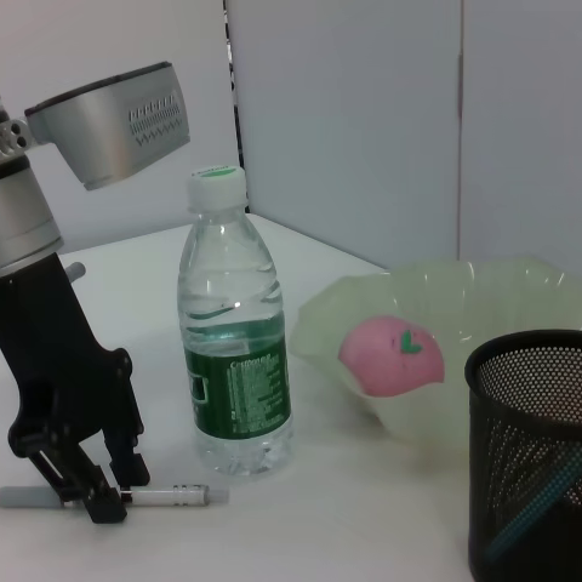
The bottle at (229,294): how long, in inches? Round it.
Around 7 inches, longest side.
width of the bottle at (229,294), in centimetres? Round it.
About 6 centimetres across.
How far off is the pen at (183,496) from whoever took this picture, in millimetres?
Close to 415 millimetres.
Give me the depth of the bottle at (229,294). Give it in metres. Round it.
Somewhere near 0.39 metres.
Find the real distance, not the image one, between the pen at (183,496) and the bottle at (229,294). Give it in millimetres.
Best guess: 119 millimetres.
